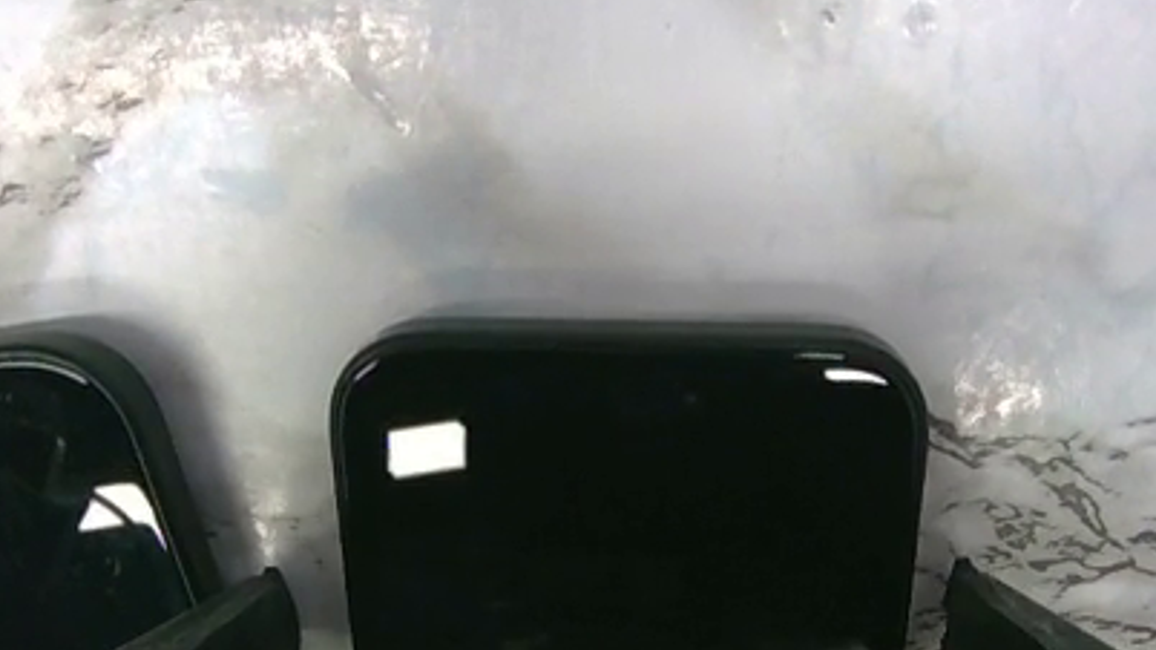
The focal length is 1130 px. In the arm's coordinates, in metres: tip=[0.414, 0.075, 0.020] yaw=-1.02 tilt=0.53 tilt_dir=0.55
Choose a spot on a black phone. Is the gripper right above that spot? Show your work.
Black phone: at (634, 536)
Going straight down, the gripper lands at: (617, 604)
Error right in the picture ≈ 0.003 m
Error up in the picture ≈ 0.012 m
Picture right, in the arm's axes = (cos(yaw), sin(yaw)) = (cos(-1.02), sin(-1.02)) = (0.523, -0.852)
Picture up, in the arm's axes = (-sin(yaw), cos(yaw)) = (0.852, 0.523)
Move = error right × picture right + error up × picture up = 0.003 × (0.523, -0.852) + 0.012 × (0.852, 0.523) = (0.012, 0.004) m
Goal = tip + move = (0.414, 0.075) + (0.012, 0.004) = (0.426, 0.079) m
Distance to move = √(0.012² + 0.004²) = 0.013 m
Lined up (within 0.02 m)? 0.013 < 0.02, so yes
